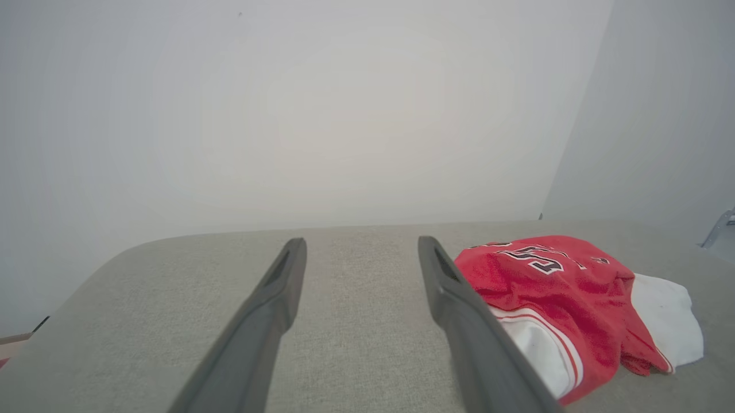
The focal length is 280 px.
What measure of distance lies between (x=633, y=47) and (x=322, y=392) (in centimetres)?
92.3

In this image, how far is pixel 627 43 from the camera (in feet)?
2.04

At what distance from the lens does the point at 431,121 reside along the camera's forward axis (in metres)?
0.63

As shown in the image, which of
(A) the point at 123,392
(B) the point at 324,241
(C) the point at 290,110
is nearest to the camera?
(A) the point at 123,392

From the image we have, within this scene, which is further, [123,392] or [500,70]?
[500,70]

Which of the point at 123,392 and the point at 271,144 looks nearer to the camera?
the point at 123,392

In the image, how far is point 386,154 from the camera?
0.64 meters

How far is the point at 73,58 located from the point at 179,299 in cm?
44.9

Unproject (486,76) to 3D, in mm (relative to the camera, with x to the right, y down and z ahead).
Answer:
(258, -264, 605)

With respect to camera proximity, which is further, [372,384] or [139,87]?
[139,87]

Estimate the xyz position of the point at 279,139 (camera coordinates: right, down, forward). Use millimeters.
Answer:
(-179, -121, 573)

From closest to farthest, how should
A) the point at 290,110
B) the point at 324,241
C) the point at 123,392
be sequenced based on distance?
the point at 123,392
the point at 324,241
the point at 290,110

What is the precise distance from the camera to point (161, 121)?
1.678ft

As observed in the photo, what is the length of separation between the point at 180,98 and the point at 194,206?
22.1 cm

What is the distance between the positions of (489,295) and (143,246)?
1.696ft

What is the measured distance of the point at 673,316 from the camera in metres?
0.30

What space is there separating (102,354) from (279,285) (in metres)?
0.33

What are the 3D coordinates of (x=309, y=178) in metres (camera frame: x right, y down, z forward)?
(-0.127, -0.045, 0.622)

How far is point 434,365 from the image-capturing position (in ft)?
0.84

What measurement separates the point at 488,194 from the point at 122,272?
77.3 cm

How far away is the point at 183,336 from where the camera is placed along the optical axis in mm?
283

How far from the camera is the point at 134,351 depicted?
26.6 cm

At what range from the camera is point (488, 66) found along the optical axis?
595 millimetres
